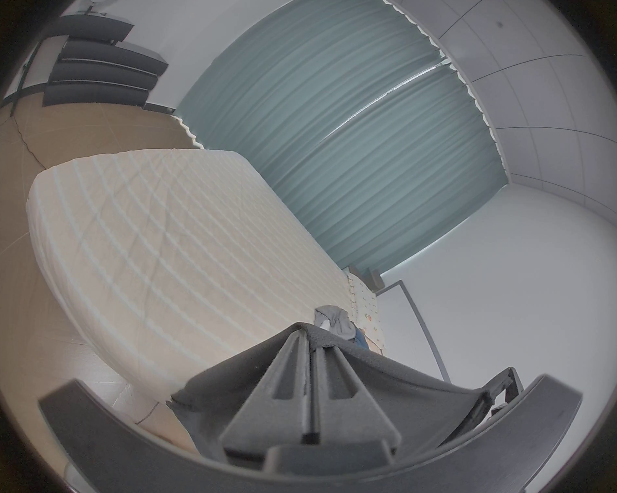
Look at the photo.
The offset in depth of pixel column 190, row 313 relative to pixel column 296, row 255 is -720 mm.
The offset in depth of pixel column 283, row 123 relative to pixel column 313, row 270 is 283 mm.
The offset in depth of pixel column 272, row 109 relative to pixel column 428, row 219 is -296 mm.
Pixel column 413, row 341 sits 1101 mm from the camera.
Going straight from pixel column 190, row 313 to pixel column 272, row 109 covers 1873 mm.
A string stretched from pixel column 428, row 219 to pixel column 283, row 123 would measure 1900 mm.
